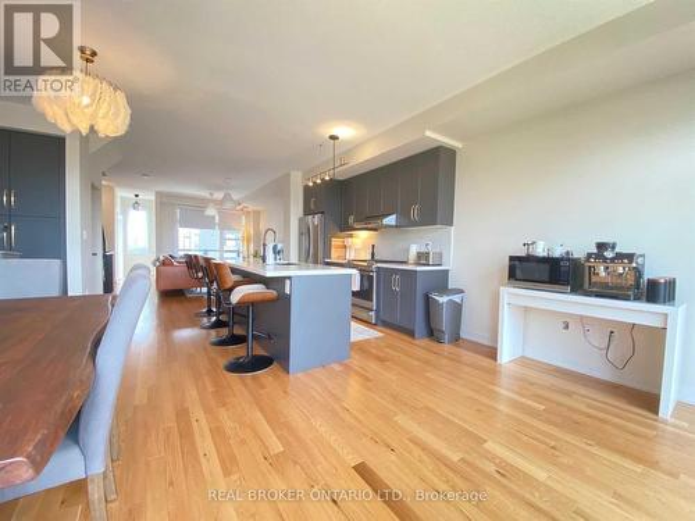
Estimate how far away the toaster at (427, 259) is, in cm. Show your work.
Edges: (415, 258), (442, 258)
Actual span ≈ 36.7 cm
Apparent span = 442 - 415 = 27 px
Focal length ≈ 290 px
Depth = focal length * actual span / apparent span = 290 * 36.7 / 27 = 394.2 cm
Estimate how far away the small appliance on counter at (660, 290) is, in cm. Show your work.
Edges: (645, 290), (675, 290)
Actual span ≈ 21.1 cm
Apparent span = 675 - 645 = 30 px
Depth = focal length * actual span / apparent span = 290 * 21.1 / 30 = 204.0 cm
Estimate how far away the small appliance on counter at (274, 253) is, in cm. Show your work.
Edges: (262, 253), (284, 253)
Actual span ≈ 24.5 cm
Apparent span = 284 - 262 = 22 px
Depth = focal length * actual span / apparent span = 290 * 24.5 / 22 = 323.0 cm
